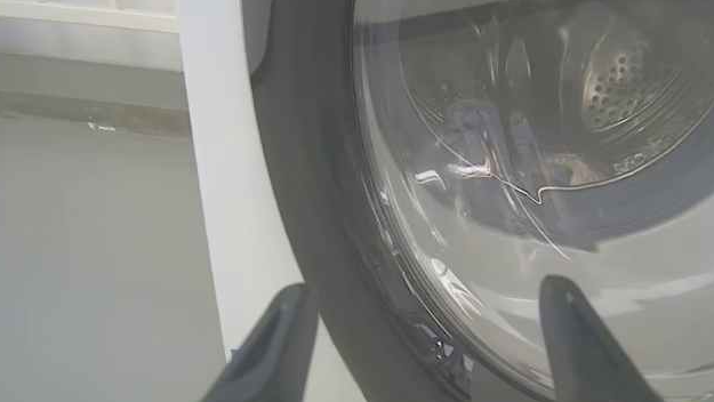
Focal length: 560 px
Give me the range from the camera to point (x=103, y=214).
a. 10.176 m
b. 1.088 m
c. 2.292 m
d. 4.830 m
b.

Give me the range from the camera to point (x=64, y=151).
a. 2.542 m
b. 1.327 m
b.

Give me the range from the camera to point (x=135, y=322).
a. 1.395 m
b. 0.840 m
b.

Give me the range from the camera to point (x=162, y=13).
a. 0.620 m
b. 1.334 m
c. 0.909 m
b.

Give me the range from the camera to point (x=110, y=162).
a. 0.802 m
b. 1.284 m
b.

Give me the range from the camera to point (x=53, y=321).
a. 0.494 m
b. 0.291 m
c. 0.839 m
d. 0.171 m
c.

